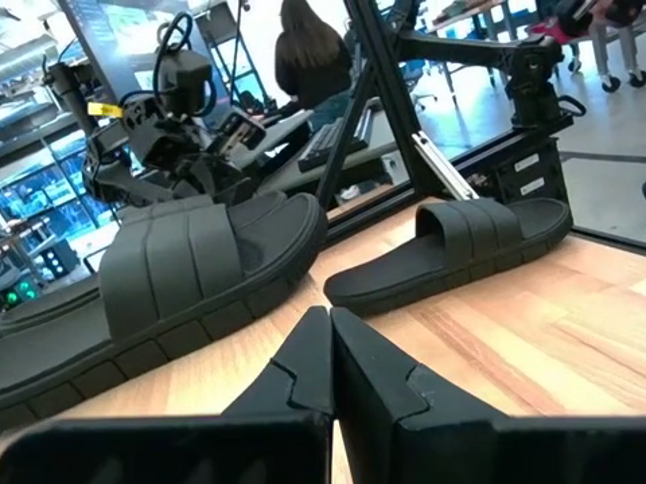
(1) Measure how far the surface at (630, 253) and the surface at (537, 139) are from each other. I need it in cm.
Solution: 40.6 cm
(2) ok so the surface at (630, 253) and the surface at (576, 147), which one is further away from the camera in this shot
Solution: the surface at (576, 147)
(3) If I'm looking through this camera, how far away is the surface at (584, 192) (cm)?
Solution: 252.5 cm
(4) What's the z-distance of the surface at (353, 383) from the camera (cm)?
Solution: 8.2 cm
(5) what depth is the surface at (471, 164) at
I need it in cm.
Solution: 75.1 cm
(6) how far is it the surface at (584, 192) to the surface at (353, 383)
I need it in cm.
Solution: 285.2 cm
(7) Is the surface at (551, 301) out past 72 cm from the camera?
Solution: no
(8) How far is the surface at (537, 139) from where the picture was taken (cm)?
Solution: 76.3 cm
